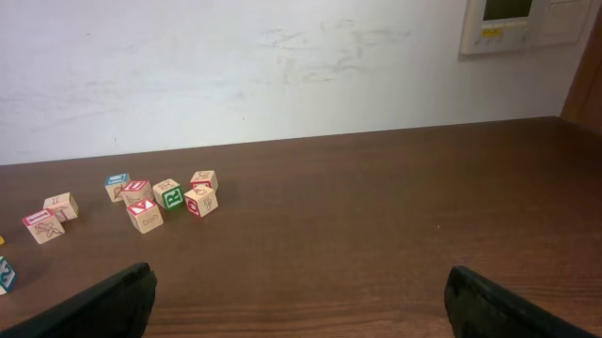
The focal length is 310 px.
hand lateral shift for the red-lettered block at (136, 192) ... 234 mm left.
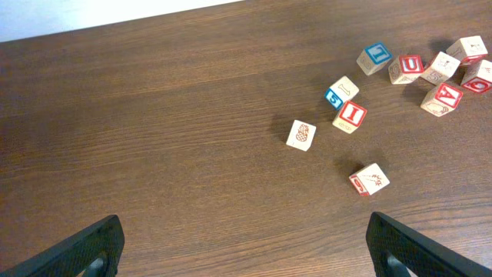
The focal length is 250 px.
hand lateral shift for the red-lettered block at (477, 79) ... 329 mm right.
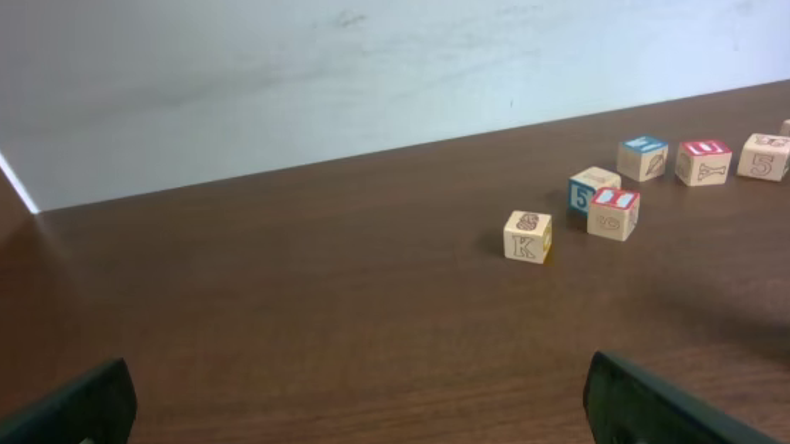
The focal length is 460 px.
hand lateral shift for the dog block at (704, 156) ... 300 mm right.
